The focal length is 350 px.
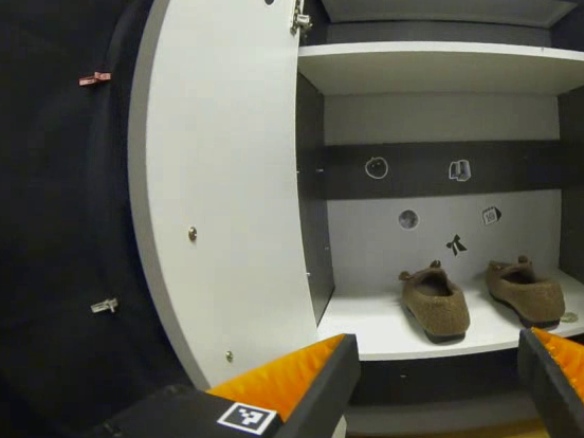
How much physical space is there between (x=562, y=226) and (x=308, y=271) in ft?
1.735

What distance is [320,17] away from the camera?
49.0 cm

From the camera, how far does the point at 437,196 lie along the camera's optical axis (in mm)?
617

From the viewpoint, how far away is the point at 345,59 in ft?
1.325

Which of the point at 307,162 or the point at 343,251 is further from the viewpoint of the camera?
the point at 343,251

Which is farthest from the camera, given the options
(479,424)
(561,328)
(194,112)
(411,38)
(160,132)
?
(411,38)

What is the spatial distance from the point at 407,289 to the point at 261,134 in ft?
1.268

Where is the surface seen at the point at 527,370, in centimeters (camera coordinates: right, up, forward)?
(9.1, -8.1, 10.8)

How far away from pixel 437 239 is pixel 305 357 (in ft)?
1.878

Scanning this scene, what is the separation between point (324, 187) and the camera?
2.115ft

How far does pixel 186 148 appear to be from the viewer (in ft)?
0.617

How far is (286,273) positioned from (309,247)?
0.538ft

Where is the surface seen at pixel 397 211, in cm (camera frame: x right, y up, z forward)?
(20.6, 1.7, 64.2)

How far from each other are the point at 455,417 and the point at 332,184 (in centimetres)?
54.3

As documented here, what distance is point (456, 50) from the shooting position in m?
0.336

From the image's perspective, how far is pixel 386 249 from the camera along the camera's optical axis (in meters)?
0.661

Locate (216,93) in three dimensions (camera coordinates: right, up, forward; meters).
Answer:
(-0.057, 0.090, 0.212)

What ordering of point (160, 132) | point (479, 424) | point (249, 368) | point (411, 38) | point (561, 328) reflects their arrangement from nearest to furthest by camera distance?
1. point (160, 132)
2. point (249, 368)
3. point (561, 328)
4. point (479, 424)
5. point (411, 38)

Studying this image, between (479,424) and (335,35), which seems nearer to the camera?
(479,424)

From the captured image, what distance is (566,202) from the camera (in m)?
0.510

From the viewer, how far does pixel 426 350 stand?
39.4 cm

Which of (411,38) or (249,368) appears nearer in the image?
(249,368)

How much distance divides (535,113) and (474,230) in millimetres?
315
